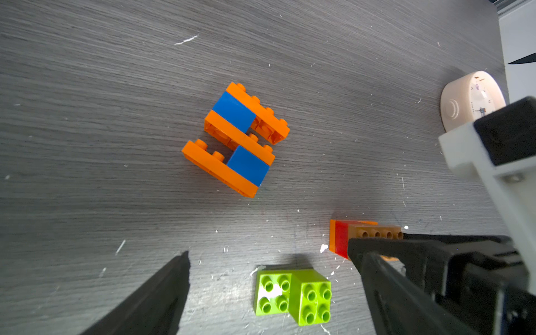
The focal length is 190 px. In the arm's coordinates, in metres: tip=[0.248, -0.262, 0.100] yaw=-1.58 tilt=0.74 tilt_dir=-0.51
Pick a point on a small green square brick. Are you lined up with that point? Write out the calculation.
Small green square brick: pixel (272, 291)
Spot straight below the gripper: (234, 235)
Gap right in the image ≈ 0.035 m
Gap up in the image ≈ -0.047 m
Image right, in the arm's axes = (cos(yaw), sin(yaw)) = (cos(-1.58), sin(-1.58)) = (-0.009, -1.000)
Image up, in the arm's axes = (-sin(yaw), cos(yaw)) = (1.000, -0.009)
Move = gap right × image right + gap up × image up = 0.035 × (-0.009, -1.000) + (-0.047) × (1.000, -0.009) = (-0.047, -0.035) m
Target = tip + move = (0.248, -0.262) + (-0.047, -0.035) = (0.201, -0.297) m
Distance to move = √((-0.047)² + (-0.035)²) = 0.059 m
Lined up (within 0.02 m)? 0.059 ≥ 0.02, so no
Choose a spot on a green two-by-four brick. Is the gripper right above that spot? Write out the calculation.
Green two-by-four brick: pixel (293, 291)
Spot straight below the gripper: (234, 235)
Gap right in the image ≈ 0.052 m
Gap up in the image ≈ -0.048 m
Image right, in the arm's axes = (cos(yaw), sin(yaw)) = (cos(-1.58), sin(-1.58)) = (-0.009, -1.000)
Image up, in the arm's axes = (-sin(yaw), cos(yaw)) = (1.000, -0.009)
Move = gap right × image right + gap up × image up = 0.052 × (-0.009, -1.000) + (-0.048) × (1.000, -0.009) = (-0.048, -0.052) m
Target = tip + move = (0.248, -0.262) + (-0.048, -0.052) = (0.200, -0.314) m
Distance to move = √((-0.048)² + (-0.052)²) = 0.071 m
Lined up (within 0.02 m)? 0.071 ≥ 0.02, so no
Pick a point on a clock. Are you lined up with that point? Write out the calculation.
Clock: pixel (471, 97)
Spot straight below the gripper: (234, 235)
Gap right in the image ≈ 0.367 m
Gap up in the image ≈ 0.179 m
Image right, in the arm's axes = (cos(yaw), sin(yaw)) = (cos(-1.58), sin(-1.58)) = (-0.009, -1.000)
Image up, in the arm's axes = (-sin(yaw), cos(yaw)) = (1.000, -0.009)
Move = gap right × image right + gap up × image up = 0.367 × (-0.009, -1.000) + 0.179 × (1.000, -0.009) = (0.176, -0.369) m
Target = tip + move = (0.248, -0.262) + (0.176, -0.369) = (0.424, -0.631) m
Distance to move = √(0.176² + (-0.369)²) = 0.409 m
Lined up (within 0.02 m)? 0.409 ≥ 0.02, so no
